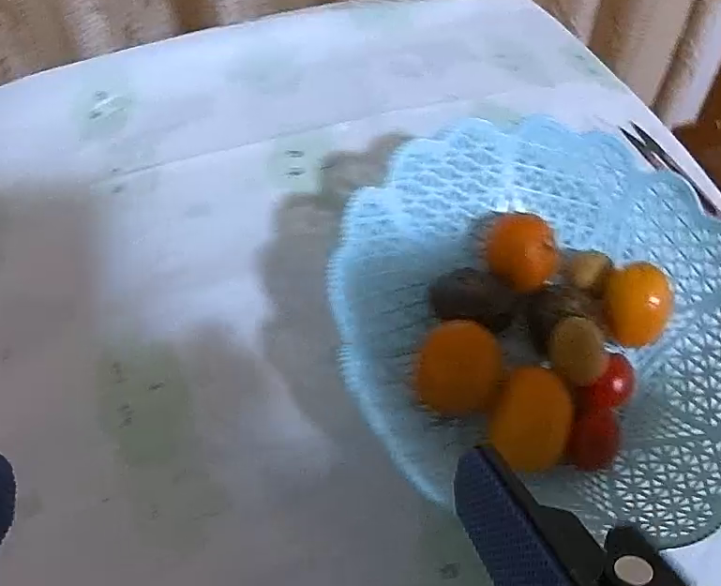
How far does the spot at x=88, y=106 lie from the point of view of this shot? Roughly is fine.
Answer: Depth: 34 centimeters.
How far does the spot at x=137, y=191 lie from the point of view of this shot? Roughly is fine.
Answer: Depth: 31 centimeters.
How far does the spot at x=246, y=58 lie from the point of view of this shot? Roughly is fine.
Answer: Depth: 38 centimeters.
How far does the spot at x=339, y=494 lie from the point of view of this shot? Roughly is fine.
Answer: Depth: 23 centimeters.
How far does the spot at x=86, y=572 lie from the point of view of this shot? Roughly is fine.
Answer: Depth: 20 centimeters.
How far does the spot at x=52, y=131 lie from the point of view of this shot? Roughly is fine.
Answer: Depth: 33 centimeters.
